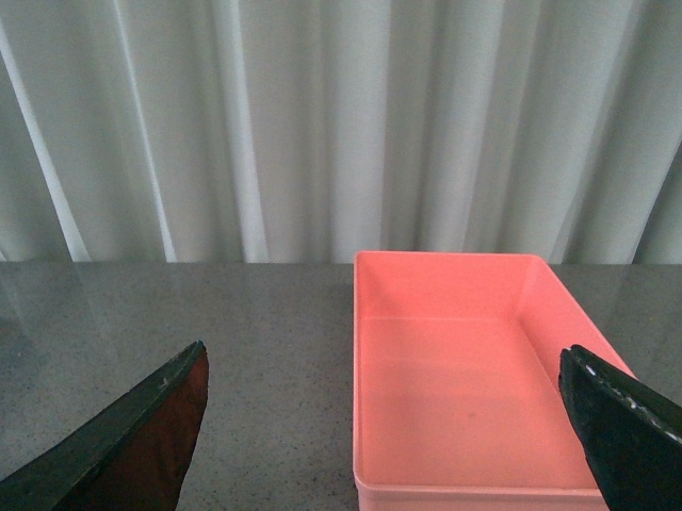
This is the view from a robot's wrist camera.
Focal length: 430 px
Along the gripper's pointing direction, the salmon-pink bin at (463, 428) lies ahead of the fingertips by 22 centimeters.
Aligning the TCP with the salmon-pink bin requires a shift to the right.
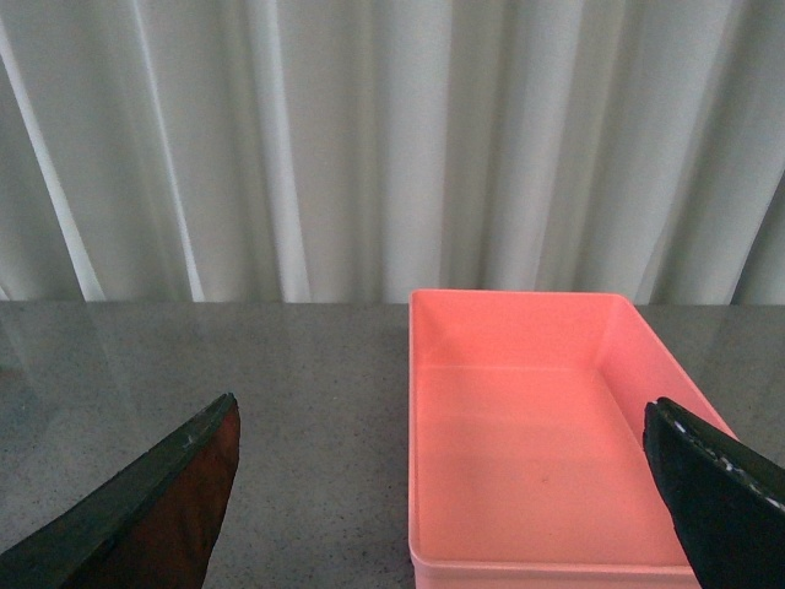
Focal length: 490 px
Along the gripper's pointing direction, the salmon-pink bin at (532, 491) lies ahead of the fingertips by 22 centimeters.
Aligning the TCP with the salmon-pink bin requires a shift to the right.
